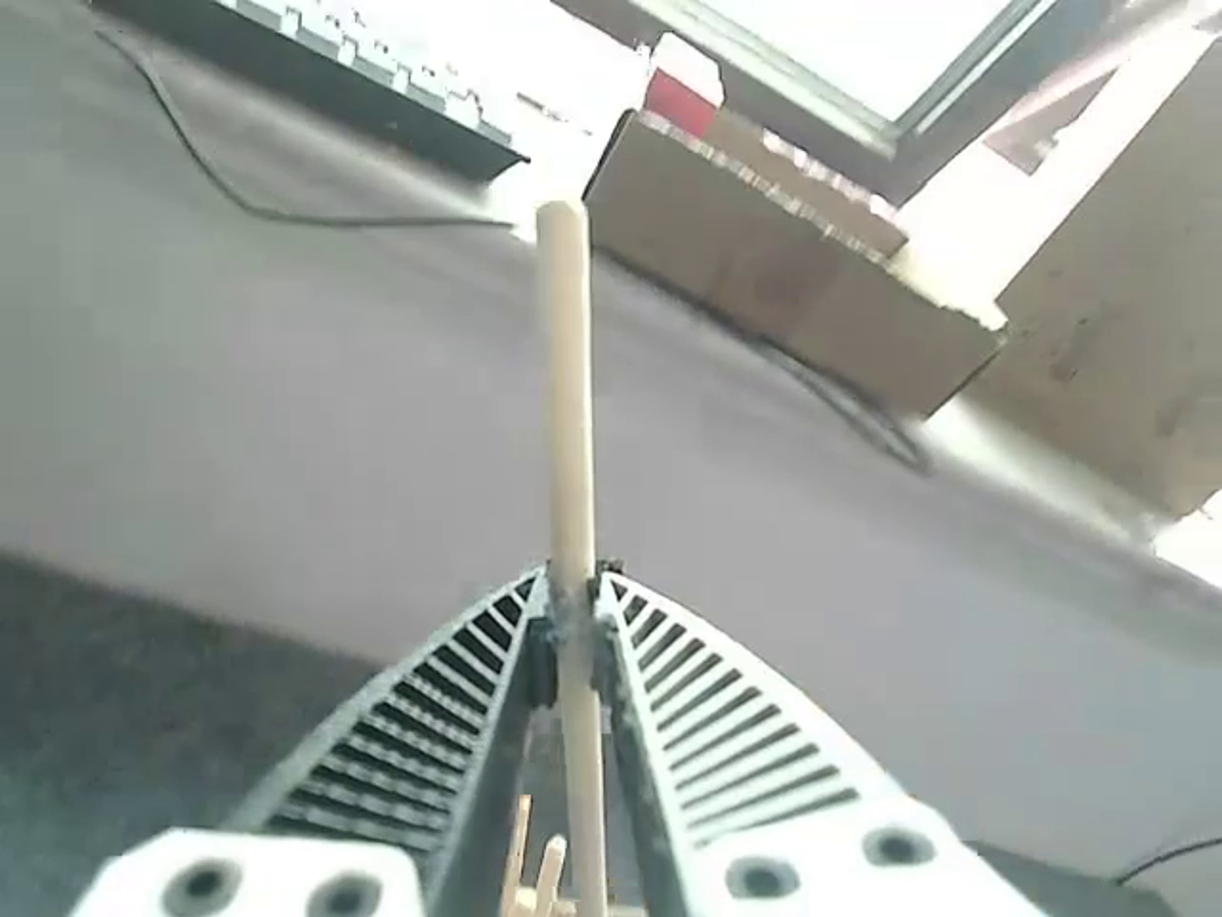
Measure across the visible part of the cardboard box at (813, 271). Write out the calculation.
Actual size ~ 17.4 cm
Edge pixels: (606, 159), (982, 363)
Apparent size = sqrt((982 - 606)**2 + (363 - 159)**2) = 428 px
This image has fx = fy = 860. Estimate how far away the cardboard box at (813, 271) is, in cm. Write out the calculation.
Depth = focal length * actual size / apparent size = 860 * 17.4 / 428 = 35.0 cm
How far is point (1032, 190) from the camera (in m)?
0.450
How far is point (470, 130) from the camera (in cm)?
30.9
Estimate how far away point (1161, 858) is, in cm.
62.8
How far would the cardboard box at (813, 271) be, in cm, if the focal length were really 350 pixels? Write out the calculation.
Depth = focal length * actual size / apparent size = 350 * 17.4 / 428 = 14.2 cm
